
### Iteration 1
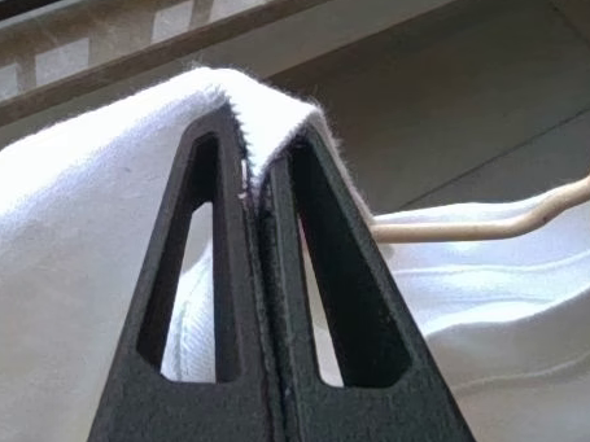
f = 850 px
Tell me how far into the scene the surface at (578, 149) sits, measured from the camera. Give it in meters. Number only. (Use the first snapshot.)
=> 1.36
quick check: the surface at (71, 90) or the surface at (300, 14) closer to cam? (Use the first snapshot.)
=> surface at (71, 90)

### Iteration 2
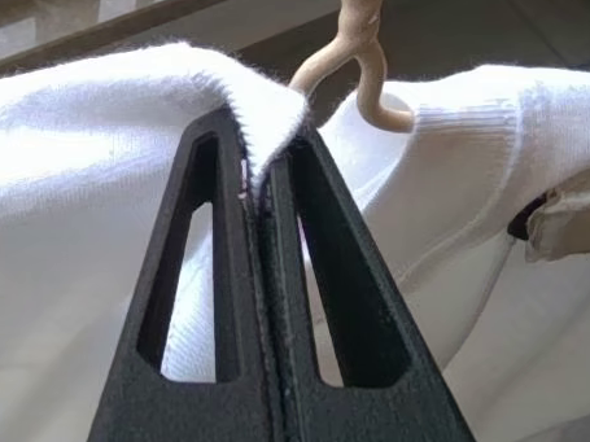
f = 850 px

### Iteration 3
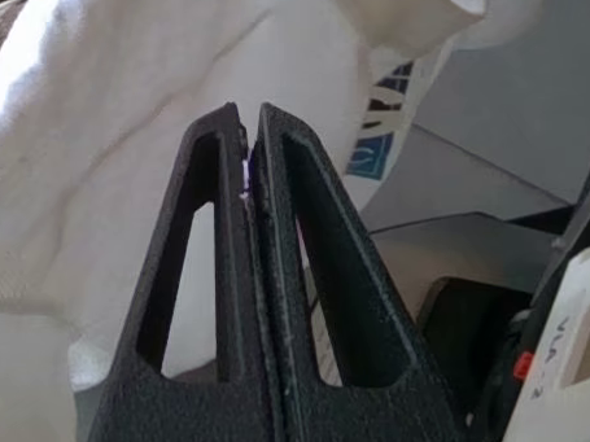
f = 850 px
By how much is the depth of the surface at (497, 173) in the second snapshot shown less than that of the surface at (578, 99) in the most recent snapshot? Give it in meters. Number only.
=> 1.06

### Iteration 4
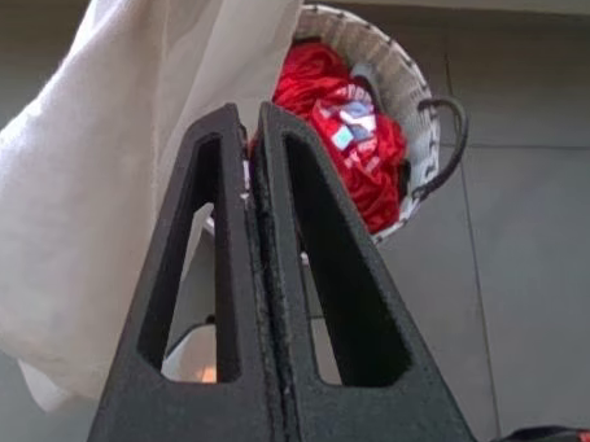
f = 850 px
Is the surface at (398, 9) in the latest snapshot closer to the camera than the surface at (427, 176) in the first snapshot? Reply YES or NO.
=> NO
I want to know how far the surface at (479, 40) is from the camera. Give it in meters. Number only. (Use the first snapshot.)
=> 1.42
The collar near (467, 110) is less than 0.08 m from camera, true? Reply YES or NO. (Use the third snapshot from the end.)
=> NO
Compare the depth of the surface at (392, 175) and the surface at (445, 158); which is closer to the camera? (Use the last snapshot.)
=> surface at (392, 175)
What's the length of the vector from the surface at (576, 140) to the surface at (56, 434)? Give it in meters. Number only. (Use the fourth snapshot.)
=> 1.06
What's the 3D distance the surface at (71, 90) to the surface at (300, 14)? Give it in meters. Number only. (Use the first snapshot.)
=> 0.33
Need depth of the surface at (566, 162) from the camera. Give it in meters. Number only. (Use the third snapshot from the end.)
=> 0.17
